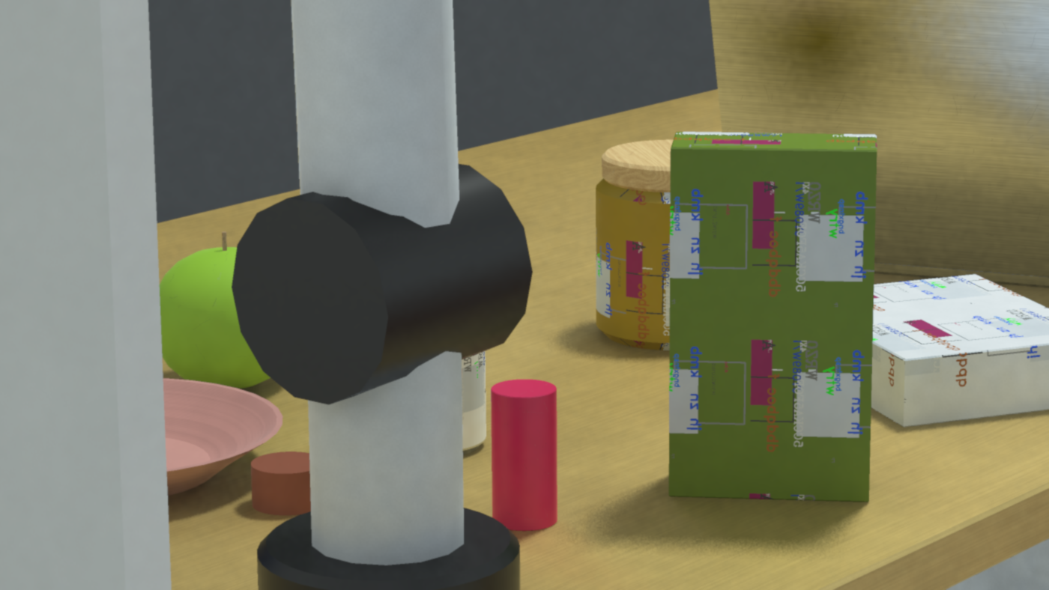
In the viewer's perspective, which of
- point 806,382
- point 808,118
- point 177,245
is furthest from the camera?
point 177,245

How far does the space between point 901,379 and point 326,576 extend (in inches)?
16.71

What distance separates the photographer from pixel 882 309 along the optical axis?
1634 millimetres

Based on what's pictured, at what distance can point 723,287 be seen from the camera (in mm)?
1407

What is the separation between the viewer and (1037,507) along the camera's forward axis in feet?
4.745

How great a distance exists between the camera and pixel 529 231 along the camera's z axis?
78.12 inches

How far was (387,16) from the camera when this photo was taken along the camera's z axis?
3.894 ft

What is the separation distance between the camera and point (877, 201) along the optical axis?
1836mm

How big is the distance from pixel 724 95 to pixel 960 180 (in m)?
0.155

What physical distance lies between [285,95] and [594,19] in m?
0.445

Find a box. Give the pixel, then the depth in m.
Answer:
(957, 351), 1.549 m

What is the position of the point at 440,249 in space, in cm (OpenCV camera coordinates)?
(-3.4, -1.9, 121.1)

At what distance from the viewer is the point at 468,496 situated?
144.1 centimetres

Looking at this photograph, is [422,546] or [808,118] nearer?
[422,546]

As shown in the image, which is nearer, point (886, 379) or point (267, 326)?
point (267, 326)

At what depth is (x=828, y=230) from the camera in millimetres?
1395

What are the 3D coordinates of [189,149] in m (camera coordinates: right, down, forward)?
(-0.448, -0.195, 3.959)

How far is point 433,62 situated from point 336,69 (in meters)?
0.040
